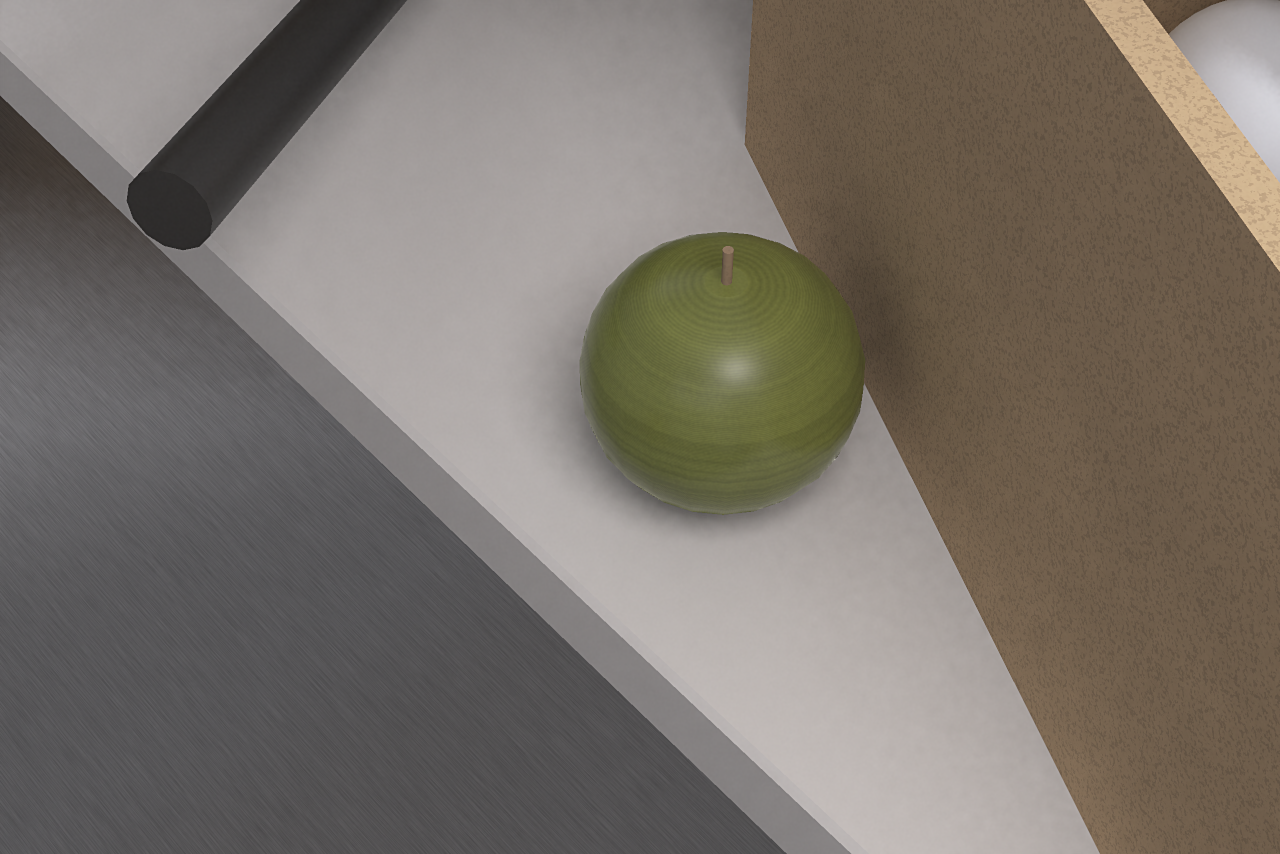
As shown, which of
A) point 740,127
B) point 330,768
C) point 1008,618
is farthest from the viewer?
point 330,768

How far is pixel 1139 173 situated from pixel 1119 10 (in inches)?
1.14

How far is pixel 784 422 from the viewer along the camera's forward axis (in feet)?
1.41

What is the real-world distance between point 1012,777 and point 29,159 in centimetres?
139.6

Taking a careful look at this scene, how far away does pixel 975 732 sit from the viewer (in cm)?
43.2

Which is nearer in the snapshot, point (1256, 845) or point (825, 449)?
point (1256, 845)

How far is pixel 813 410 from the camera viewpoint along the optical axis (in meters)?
0.43

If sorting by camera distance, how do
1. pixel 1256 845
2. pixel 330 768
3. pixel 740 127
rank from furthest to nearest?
pixel 330 768, pixel 740 127, pixel 1256 845

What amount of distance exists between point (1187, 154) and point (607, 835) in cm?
98.3

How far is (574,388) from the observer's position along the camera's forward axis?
0.50 meters

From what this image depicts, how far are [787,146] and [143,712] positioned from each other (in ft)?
2.96

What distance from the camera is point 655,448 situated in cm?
43.5

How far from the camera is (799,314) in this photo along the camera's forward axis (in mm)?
433

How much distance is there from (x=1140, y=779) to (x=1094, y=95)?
0.14 meters

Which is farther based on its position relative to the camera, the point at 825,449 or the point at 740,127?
the point at 740,127

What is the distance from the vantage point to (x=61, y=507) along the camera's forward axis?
4.604ft

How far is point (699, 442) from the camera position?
0.43 m

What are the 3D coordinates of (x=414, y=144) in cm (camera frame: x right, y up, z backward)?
(-6.6, 8.3, -55.7)

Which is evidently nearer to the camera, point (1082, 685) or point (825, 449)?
point (1082, 685)

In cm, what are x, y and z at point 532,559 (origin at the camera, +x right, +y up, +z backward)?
(-2.6, -3.3, -46.9)

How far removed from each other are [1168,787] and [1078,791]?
4.8 centimetres

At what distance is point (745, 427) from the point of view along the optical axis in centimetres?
42.8

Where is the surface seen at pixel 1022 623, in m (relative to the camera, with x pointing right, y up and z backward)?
(0.086, -0.044, -0.427)
